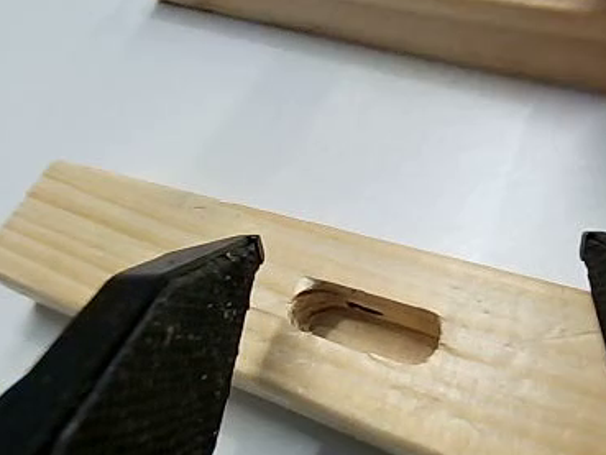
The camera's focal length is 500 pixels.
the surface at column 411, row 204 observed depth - 138 mm.
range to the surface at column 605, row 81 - 128 mm.
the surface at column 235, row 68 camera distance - 197 mm.
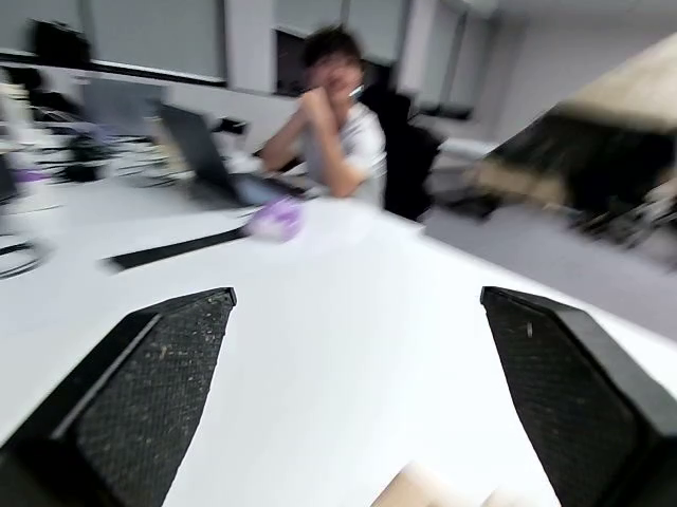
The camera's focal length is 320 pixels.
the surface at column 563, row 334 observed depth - 63 mm.
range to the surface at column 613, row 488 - 50 mm.
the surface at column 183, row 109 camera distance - 712 mm.
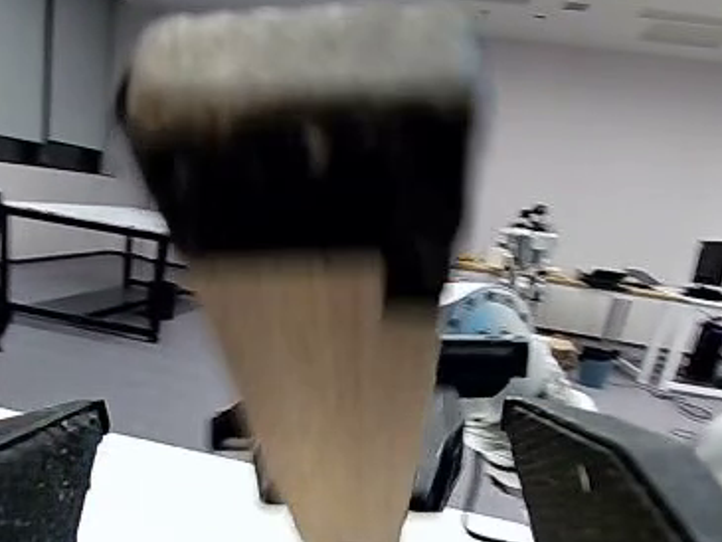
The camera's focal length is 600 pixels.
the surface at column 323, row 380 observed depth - 99 mm.
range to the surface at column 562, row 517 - 78 mm.
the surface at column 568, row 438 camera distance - 79 mm.
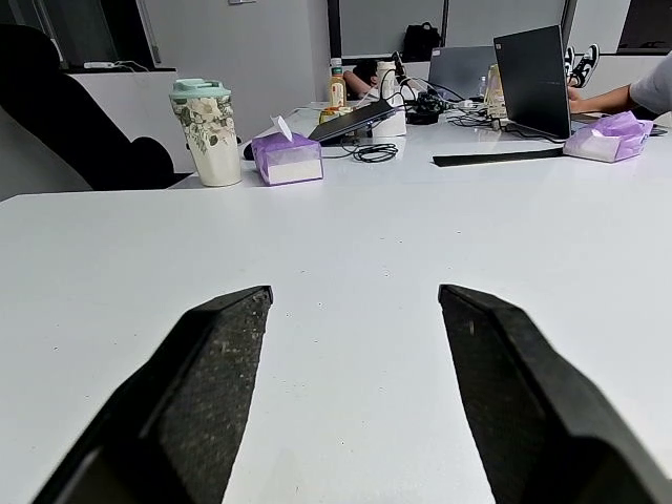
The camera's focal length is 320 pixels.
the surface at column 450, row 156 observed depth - 637 mm.
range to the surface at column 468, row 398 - 78 mm.
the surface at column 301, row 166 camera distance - 521 mm.
